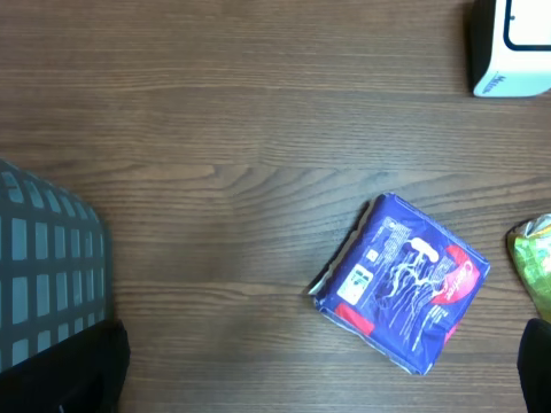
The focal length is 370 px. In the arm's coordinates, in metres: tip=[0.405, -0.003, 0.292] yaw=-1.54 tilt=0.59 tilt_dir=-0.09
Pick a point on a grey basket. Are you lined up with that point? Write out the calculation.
Grey basket: pixel (29, 240)
Spot straight below the gripper: (293, 277)
Error right in the image ≈ -0.168 m
Error up in the image ≈ 0.030 m
Image right, in the arm's axes = (cos(yaw), sin(yaw)) = (cos(-1.54), sin(-1.54)) = (0.031, -1.000)
Image up, in the arm's axes = (-sin(yaw), cos(yaw)) = (1.000, 0.031)
Move = error right × image right + error up × image up = -0.168 × (0.031, -1.000) + 0.030 × (1.000, 0.031) = (0.025, 0.169) m
Goal = tip + move = (0.405, -0.003) + (0.025, 0.169) = (0.430, 0.166) m
Length of the move = √(0.025² + 0.169²) = 0.171 m
Lined up (within 0.02 m)? 0.171 ≥ 0.02, so no
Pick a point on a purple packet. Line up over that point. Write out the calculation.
Purple packet: pixel (396, 288)
Spot straight below the gripper: (293, 277)
Error right in the image ≈ 0.092 m
Error up in the image ≈ -0.006 m
Image right, in the arm's axes = (cos(yaw), sin(yaw)) = (cos(-1.54), sin(-1.54)) = (0.031, -1.000)
Image up, in the arm's axes = (-sin(yaw), cos(yaw)) = (1.000, 0.031)
Move = error right × image right + error up × image up = 0.092 × (0.031, -1.000) + (-0.006) × (1.000, 0.031) = (-0.003, -0.092) m
Goal = tip + move = (0.405, -0.003) + (-0.003, -0.092) = (0.402, -0.095) m
Length of the move = √((-0.003)² + (-0.092)²) = 0.092 m
Lined up to begin with (within 0.02 m)? 0.092 ≥ 0.02, so no
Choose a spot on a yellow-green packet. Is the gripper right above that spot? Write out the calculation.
Yellow-green packet: pixel (549, 244)
Spot straight below the gripper: (293, 277)
Error right in the image ≈ 0.258 m
Error up in the image ≈ 0.035 m
Image right, in the arm's axes = (cos(yaw), sin(yaw)) = (cos(-1.54), sin(-1.54)) = (0.031, -1.000)
Image up, in the arm's axes = (-sin(yaw), cos(yaw)) = (1.000, 0.031)
Move = error right × image right + error up × image up = 0.258 × (0.031, -1.000) + 0.035 × (1.000, 0.031) = (0.043, -0.257) m
Goal = tip + move = (0.405, -0.003) + (0.043, -0.257) = (0.448, -0.260) m
Length of the move = √(0.043² + (-0.257)²) = 0.261 m
Lined up (within 0.02 m)? 0.261 ≥ 0.02, so no
